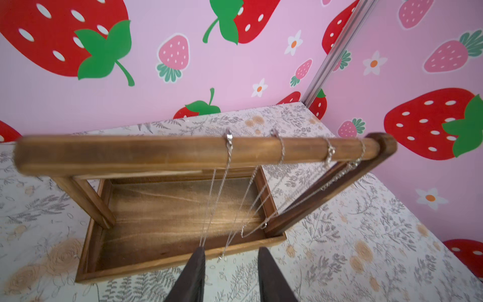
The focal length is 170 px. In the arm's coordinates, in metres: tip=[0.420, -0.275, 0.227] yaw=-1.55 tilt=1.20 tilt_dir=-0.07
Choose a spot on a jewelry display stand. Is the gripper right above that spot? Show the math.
Jewelry display stand: at (155, 224)
Spot straight below the gripper: (204, 291)
Gap right in the picture: about -0.093 m
Gap up in the picture: about 0.083 m
Picture right, in the arm's axes = (cos(yaw), sin(yaw)) = (cos(-1.55), sin(-1.55)) = (0.021, -1.000)
Picture up, in the arm's axes = (-sin(yaw), cos(yaw)) = (1.000, 0.021)
Move = gap right * picture right + gap up * picture up = -0.093 * (0.021, -1.000) + 0.083 * (1.000, 0.021) = (0.081, 0.095) m
Target = tip + move = (0.420, -0.275) + (0.081, 0.095) = (0.501, -0.180) m
Distance to move = sqrt(0.081^2 + 0.095^2) = 0.125 m
Lined up (within 0.02 m)? 0.125 >= 0.02, so no
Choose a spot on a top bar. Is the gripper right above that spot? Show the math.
Top bar: at (52, 155)
Spot straight below the gripper: (204, 291)
Gap right in the picture: about -0.085 m
Gap up in the picture: about 0.021 m
Picture right, in the arm's axes = (cos(yaw), sin(yaw)) = (cos(-1.55), sin(-1.55)) = (0.021, -1.000)
Picture up, in the arm's axes = (-sin(yaw), cos(yaw)) = (1.000, 0.021)
Move = gap right * picture right + gap up * picture up = -0.085 * (0.021, -1.000) + 0.021 * (1.000, 0.021) = (0.019, 0.085) m
Target = tip + move = (0.420, -0.275) + (0.019, 0.085) = (0.439, -0.190) m
Distance to move = sqrt(0.019^2 + 0.085^2) = 0.087 m
Lined up (within 0.02 m)? 0.087 >= 0.02, so no
